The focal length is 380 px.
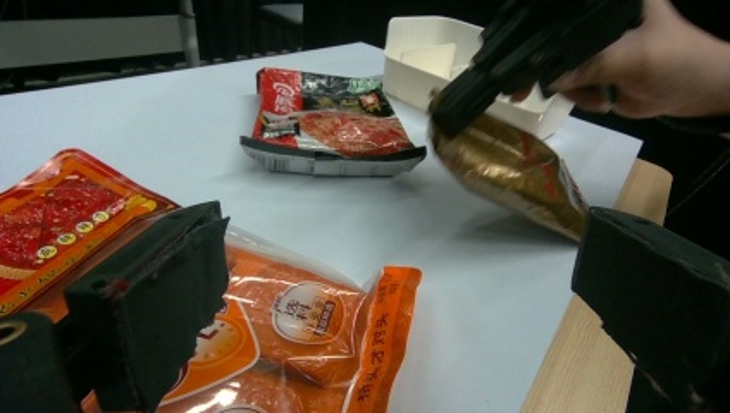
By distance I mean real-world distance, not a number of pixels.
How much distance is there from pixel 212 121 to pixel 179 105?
50 mm

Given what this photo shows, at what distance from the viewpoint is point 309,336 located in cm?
17.1

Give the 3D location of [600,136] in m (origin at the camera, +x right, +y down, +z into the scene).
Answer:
(0.316, -0.095, 0.500)

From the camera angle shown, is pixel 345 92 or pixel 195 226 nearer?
pixel 195 226

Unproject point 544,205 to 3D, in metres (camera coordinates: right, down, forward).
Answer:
(0.126, -0.001, 0.261)

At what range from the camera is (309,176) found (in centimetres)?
32.0

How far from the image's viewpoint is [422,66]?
50.6cm

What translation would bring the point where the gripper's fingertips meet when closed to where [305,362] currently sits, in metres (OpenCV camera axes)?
(-0.035, 0.060, 0.048)

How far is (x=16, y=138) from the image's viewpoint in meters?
0.301

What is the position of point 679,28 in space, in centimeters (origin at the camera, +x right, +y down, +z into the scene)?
(19.4, -11.0, 22.9)

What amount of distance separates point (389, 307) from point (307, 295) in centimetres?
4.2

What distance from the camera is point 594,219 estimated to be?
0.264 feet

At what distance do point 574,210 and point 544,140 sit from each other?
0.215 meters

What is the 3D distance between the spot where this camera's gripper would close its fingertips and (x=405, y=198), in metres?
0.203

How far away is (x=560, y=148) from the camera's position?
1.470 ft

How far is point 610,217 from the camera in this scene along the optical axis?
78mm

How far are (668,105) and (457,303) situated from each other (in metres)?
0.204

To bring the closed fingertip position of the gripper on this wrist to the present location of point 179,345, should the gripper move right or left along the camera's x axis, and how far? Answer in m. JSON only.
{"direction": "left", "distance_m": 0.045}

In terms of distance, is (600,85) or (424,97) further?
(424,97)

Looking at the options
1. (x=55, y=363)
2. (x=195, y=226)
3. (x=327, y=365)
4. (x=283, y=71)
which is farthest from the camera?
(x=283, y=71)

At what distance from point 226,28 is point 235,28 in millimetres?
64

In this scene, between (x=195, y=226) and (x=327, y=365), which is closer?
(x=195, y=226)

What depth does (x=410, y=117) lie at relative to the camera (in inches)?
18.01

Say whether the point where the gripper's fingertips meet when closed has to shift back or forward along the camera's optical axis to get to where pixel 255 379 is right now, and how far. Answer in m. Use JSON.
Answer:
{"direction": "forward", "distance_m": 0.035}

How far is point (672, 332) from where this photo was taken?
0.064 metres

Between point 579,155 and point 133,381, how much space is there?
48.9 cm

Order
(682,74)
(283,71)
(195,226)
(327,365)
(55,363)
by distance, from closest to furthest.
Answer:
1. (55,363)
2. (195,226)
3. (327,365)
4. (682,74)
5. (283,71)
